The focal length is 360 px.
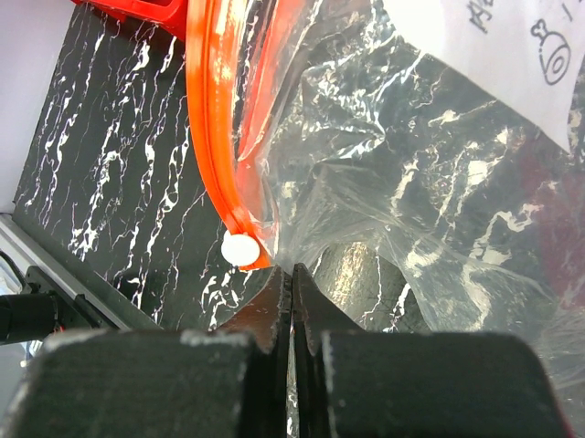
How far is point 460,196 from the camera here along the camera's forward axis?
0.251 metres

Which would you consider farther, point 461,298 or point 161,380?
point 461,298

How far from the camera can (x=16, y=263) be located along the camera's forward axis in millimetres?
576

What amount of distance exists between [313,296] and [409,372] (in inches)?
2.88

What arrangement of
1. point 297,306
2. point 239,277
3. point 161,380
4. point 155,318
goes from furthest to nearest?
point 155,318 > point 239,277 > point 297,306 > point 161,380

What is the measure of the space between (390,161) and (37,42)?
669 mm

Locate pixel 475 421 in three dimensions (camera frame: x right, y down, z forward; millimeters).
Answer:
(15, 17, 29)

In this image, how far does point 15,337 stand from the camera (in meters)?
0.432

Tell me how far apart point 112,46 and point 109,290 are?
1.147 ft

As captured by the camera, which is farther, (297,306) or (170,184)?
(170,184)

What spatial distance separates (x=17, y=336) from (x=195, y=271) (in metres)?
0.256

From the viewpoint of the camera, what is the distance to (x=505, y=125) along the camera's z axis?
23.7 cm

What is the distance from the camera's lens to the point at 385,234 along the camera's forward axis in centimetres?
27.5

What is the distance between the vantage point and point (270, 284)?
0.117m

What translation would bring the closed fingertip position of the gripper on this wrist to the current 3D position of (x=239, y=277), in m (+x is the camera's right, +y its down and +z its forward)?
(-0.054, 0.034, 0.200)

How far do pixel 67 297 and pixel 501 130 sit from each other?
0.536 meters

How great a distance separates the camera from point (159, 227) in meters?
0.416

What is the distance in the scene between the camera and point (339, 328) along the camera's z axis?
0.263 feet

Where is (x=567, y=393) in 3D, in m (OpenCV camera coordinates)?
(0.163, 0.103, 0.213)

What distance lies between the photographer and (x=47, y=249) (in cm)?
54.0

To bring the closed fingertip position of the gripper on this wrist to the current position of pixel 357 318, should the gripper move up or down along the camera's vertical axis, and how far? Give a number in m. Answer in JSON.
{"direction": "down", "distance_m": 0.057}

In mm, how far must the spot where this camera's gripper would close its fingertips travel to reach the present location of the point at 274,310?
57

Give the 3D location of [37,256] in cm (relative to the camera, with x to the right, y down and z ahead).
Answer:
(-39.7, 5.2, 54.5)

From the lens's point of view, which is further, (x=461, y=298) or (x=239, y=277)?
(x=239, y=277)

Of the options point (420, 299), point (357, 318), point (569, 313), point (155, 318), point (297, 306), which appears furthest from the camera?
point (155, 318)

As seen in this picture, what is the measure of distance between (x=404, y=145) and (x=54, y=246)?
52.6 centimetres

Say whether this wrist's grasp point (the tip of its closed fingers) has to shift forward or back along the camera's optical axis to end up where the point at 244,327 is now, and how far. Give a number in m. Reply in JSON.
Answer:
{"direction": "back", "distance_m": 0.067}
